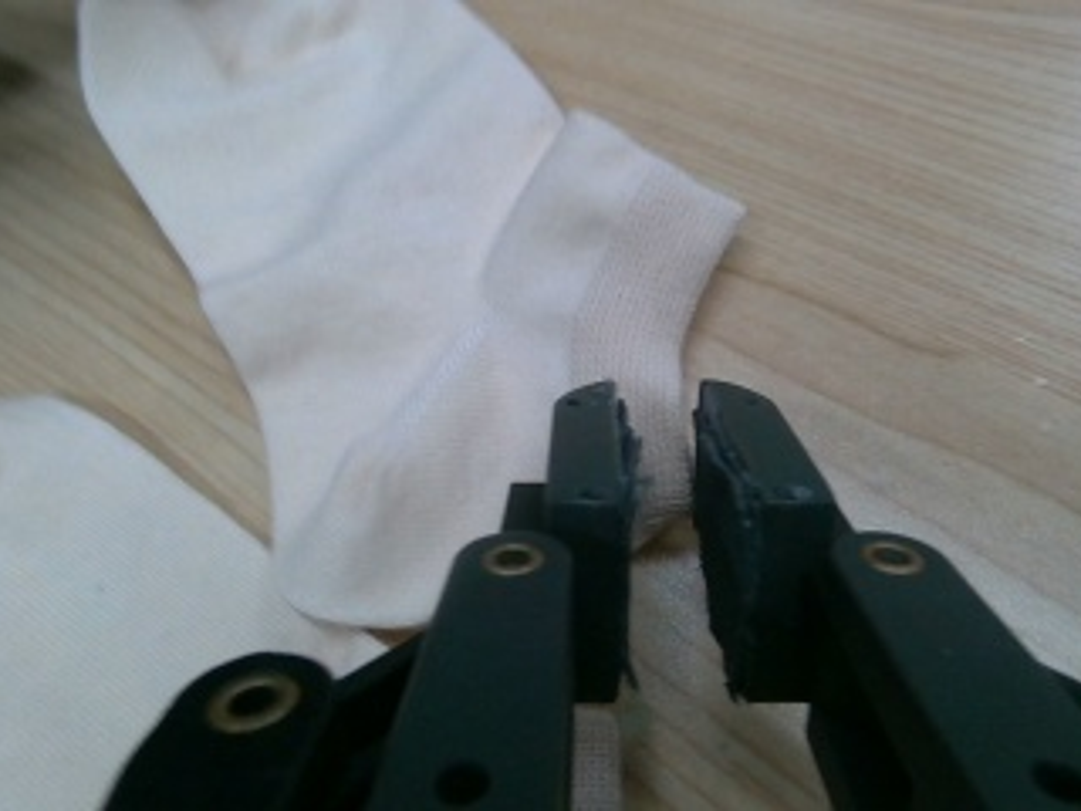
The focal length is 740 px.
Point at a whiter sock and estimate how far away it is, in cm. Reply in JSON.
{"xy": [450, 251], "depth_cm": 12.8}
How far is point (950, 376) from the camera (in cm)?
11.8
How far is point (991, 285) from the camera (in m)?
0.125
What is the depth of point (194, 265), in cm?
15.0
